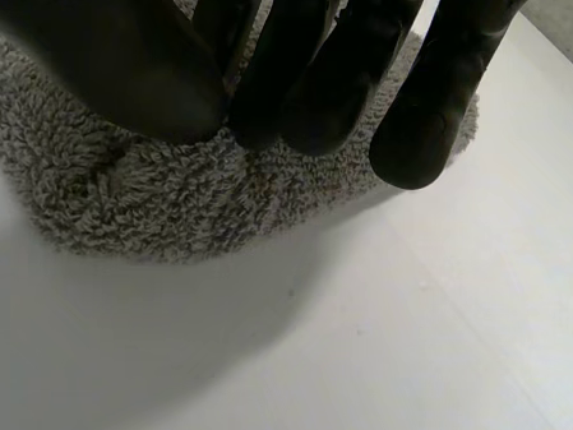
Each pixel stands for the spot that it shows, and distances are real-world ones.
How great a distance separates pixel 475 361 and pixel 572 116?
320mm

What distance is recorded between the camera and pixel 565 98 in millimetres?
494

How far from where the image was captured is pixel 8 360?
155mm

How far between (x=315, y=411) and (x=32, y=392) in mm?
103

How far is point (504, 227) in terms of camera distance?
12.46 inches

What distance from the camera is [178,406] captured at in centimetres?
17.4

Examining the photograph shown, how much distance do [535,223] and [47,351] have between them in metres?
0.298

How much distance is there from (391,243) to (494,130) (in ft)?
0.547

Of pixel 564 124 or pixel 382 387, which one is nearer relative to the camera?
pixel 382 387

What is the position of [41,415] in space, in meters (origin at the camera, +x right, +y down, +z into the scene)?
(-0.076, 0.063, 0.154)

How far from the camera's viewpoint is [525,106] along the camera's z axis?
0.424 metres

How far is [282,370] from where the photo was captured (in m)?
0.199

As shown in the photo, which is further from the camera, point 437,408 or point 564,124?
point 564,124

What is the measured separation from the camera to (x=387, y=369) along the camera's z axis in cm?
22.7

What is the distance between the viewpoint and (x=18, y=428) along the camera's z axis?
0.491ft

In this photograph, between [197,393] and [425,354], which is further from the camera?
[425,354]

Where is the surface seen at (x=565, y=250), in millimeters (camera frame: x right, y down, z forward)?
(181, 23, 339)
